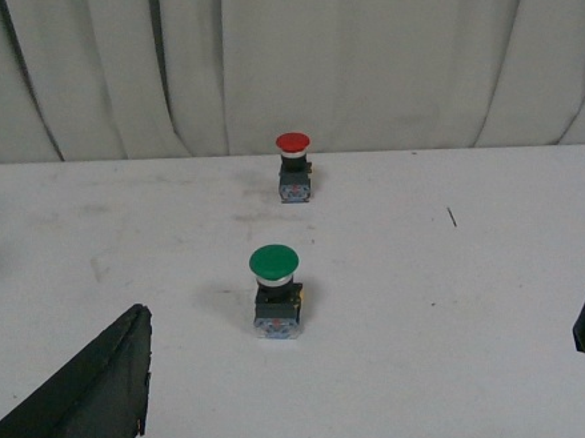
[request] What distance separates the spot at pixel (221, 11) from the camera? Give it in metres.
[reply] approximately 0.58 metres
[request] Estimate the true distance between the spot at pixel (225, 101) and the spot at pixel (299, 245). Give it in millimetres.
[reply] approximately 224 millimetres
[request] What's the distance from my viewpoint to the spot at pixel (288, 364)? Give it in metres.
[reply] approximately 0.43 metres
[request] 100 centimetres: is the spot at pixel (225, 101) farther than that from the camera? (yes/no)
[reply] no
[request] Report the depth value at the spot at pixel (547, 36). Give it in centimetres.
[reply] approximately 60 centimetres
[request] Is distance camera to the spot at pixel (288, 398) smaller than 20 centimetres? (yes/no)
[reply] no
